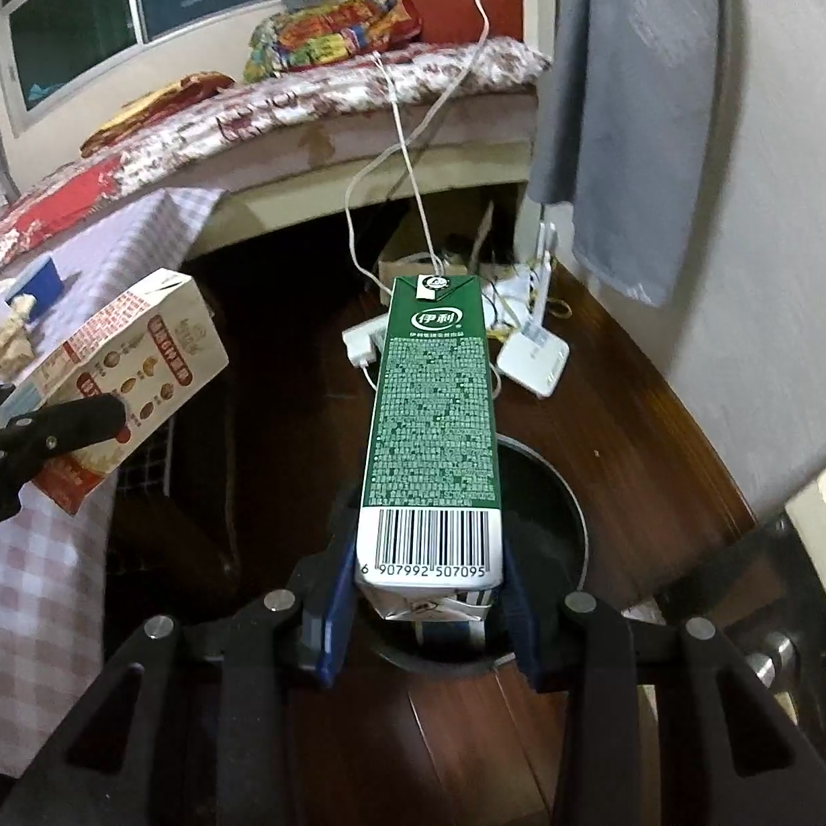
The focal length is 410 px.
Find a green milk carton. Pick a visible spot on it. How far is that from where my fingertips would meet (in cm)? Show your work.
Where the fingertips would meet: pixel (431, 528), depth ≈ 12.9 cm
Green milk carton: pixel (428, 548), depth ≈ 10.0 cm
Forward = object depth − fingertip depth = 10.0 − 12.9 = -2.9 cm
Right of the fingertips ≈ -0.1 cm
Down from the fingertips ≈ -0.3 cm
Distance = √(forward² + right² + down²) = √((-2.9)² + (-0.1)² + (-0.3)²) = 2.9 cm
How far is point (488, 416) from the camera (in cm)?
12.5
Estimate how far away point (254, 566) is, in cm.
57.4
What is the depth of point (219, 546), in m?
0.505
